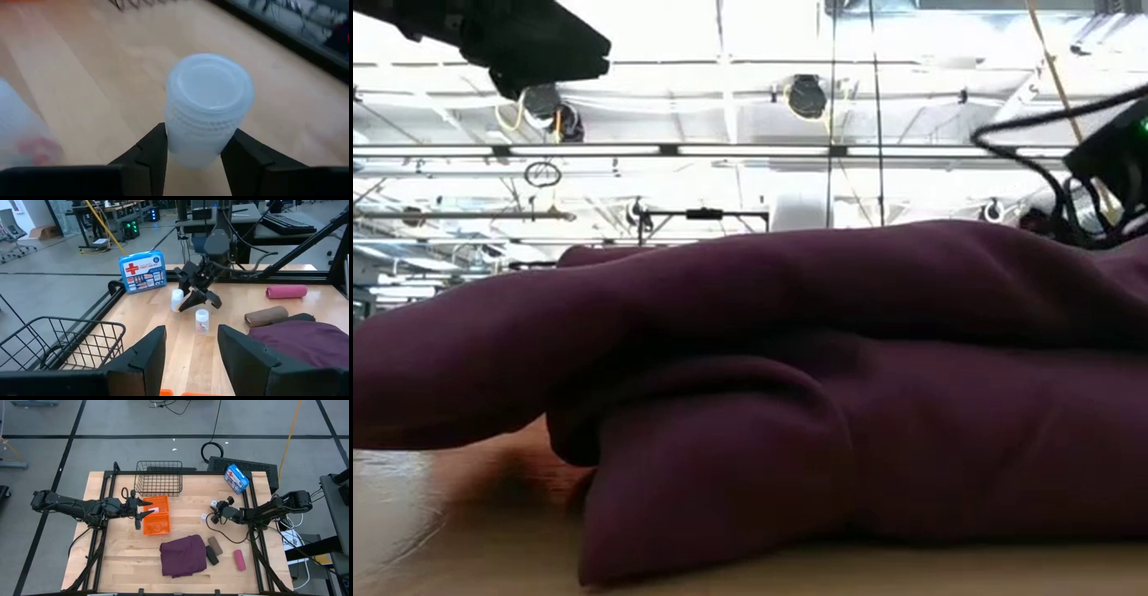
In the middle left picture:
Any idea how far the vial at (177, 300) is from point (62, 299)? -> It's about 249.4 centimeters.
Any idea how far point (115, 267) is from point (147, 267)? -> It's about 275.0 centimeters.
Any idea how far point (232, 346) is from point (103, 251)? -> It's about 448.4 centimeters.
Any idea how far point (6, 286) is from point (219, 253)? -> It's about 394.8 centimeters.
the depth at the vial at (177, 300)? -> Estimated at 51.0 centimeters.
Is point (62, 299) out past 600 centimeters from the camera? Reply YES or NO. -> NO
